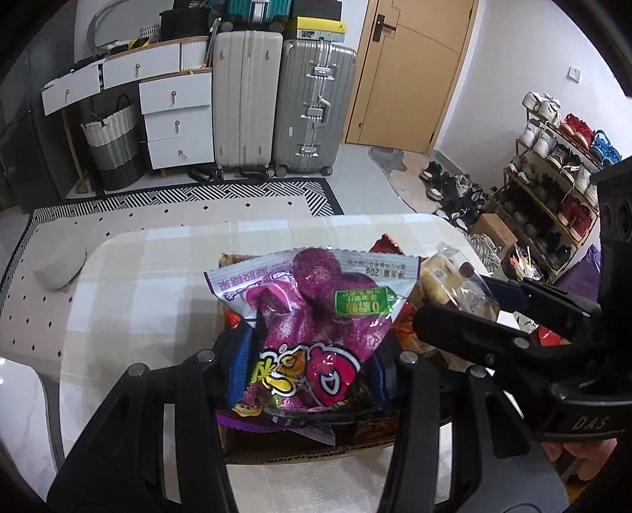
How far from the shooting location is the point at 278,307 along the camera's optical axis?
0.10 metres

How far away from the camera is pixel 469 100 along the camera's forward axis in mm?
1790

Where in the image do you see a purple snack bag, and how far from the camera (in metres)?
(316, 316), 0.095 metres

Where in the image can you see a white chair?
[20, 414]

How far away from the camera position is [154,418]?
5.1 cm

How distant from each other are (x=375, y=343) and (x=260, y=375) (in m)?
0.04

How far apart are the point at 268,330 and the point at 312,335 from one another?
1.8 centimetres

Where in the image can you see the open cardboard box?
(300, 454)

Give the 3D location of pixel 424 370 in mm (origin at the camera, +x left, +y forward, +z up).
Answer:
(-36, 67, -38)

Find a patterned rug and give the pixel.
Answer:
(158, 213)

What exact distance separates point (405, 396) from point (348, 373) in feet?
0.08

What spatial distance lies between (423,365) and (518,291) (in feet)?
0.49

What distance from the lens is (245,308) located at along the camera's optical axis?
0.314 feet

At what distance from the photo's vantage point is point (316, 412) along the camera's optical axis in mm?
83

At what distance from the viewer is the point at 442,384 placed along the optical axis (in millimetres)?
66

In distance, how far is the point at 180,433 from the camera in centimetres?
4.3

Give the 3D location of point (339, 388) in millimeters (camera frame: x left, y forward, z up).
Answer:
(-9, 78, -49)

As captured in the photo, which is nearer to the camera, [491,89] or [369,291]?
[369,291]

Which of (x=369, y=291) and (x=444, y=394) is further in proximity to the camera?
(x=369, y=291)

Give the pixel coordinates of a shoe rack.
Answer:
(561, 158)

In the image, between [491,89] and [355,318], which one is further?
[491,89]

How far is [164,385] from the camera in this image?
6.0 cm
